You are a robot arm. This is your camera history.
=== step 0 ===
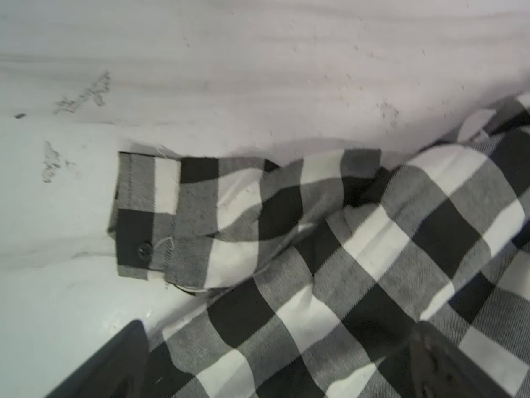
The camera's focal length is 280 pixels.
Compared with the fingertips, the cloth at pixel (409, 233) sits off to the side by 9.5 cm to the right.
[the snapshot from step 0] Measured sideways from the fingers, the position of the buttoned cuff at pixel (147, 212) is 10.0 cm to the left.
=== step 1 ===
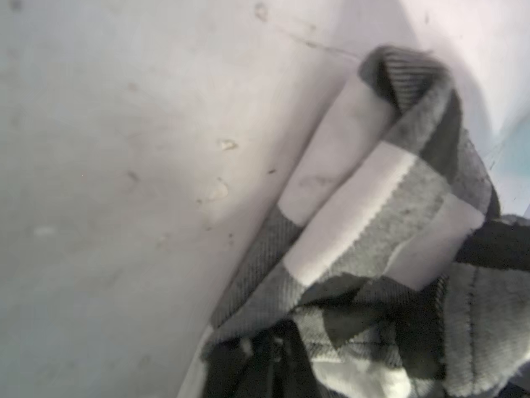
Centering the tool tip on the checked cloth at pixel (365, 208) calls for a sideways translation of 2.0 cm to the right.
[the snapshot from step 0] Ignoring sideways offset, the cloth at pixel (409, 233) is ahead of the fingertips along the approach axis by 10.7 cm.
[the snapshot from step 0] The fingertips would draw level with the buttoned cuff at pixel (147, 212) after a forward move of 11.9 cm.
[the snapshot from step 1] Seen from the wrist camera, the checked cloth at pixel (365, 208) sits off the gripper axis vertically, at 5.2 cm up.
